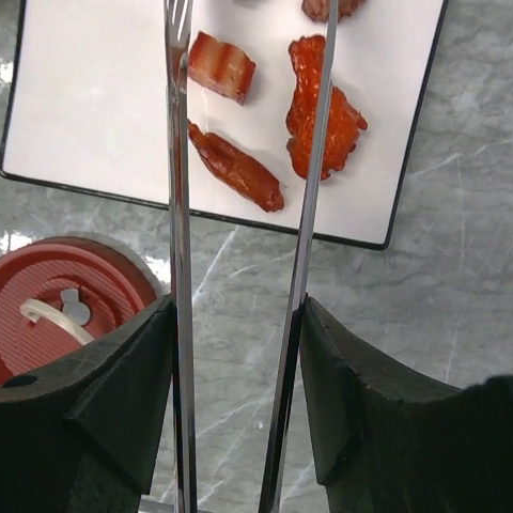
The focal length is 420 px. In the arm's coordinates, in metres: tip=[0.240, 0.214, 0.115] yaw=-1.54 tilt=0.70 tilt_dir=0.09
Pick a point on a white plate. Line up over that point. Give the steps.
White plate: at (86, 123)
Where the gripper would land: (254, 253)
Offset right in the picture ≈ -0.090 m
Offset up in the picture ≈ 0.075 m
Picture right, in the arm's axes = (cos(yaw), sin(yaw)) = (cos(-1.54), sin(-1.54)) = (0.031, -1.000)
Picture up, in the arm's axes = (-sin(yaw), cos(yaw)) = (1.000, 0.031)
Move = offset right · picture right + offset up · picture up = -0.090 · (0.031, -1.000) + 0.075 · (1.000, 0.031) = (0.072, 0.092) m
Target = tip + move = (0.240, 0.214) + (0.072, 0.092) = (0.312, 0.306) m
Length of the move = √(0.072² + 0.092²) = 0.117 m
Lined up before moving (within 0.02 m)? 0.117 ≥ 0.02, so no
